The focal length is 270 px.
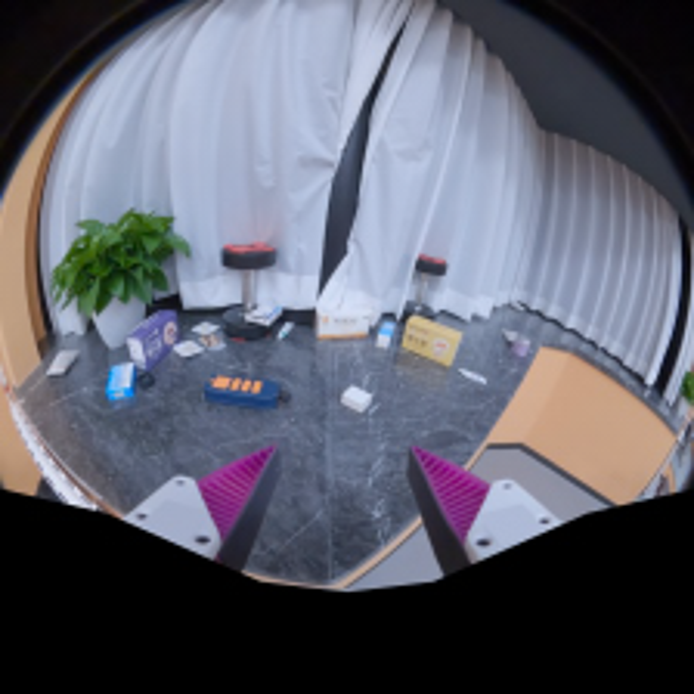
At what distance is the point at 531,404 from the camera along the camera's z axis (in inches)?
57.93

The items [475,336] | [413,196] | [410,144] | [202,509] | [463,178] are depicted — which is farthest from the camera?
[475,336]

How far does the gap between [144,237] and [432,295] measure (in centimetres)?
108.7

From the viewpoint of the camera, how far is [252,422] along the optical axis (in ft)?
1.629

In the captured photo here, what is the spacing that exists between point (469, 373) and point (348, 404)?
42.8cm

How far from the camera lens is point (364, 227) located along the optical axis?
0.778 metres

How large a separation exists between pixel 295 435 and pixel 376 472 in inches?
6.53

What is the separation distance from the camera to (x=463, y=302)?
1.169 m

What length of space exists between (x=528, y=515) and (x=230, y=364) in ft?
2.291

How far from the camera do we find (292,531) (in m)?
0.318

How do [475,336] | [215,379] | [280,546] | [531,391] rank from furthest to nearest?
[531,391]
[475,336]
[215,379]
[280,546]

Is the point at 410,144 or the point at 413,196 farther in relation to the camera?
the point at 413,196

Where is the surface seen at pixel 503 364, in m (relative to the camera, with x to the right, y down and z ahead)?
(0.573, 0.066, 0.878)

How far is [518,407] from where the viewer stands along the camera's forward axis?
4.916 ft

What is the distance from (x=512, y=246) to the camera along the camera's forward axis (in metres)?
1.387

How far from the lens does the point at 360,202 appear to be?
0.748 m

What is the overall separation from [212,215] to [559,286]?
2102mm

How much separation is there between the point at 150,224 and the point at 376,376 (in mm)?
762

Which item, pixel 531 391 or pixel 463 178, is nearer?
pixel 463 178

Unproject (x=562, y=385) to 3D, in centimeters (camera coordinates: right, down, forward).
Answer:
(138.7, 25.6, 131.7)

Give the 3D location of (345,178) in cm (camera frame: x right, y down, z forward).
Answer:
(-0.6, -49.9, 69.6)

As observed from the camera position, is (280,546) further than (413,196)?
No

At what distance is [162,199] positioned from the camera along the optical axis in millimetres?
595
